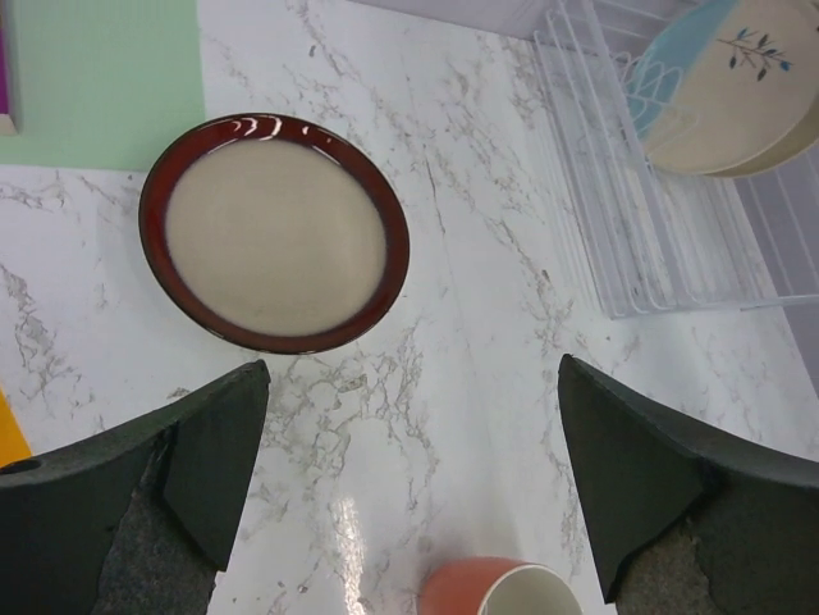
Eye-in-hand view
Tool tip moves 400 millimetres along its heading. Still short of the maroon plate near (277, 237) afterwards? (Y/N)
N
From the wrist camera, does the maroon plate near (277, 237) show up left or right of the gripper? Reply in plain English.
For the maroon plate near (277, 237), it's left.
